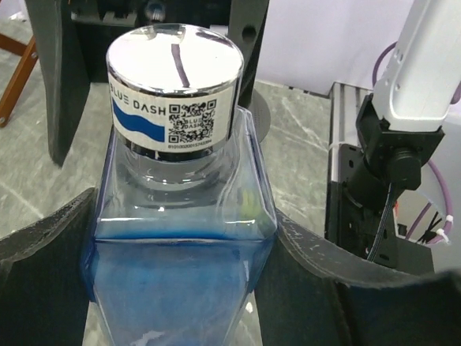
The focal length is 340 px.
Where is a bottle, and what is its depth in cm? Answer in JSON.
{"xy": [185, 225], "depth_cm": 10.1}
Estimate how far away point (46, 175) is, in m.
0.445
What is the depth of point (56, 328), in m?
0.092
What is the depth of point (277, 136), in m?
0.545
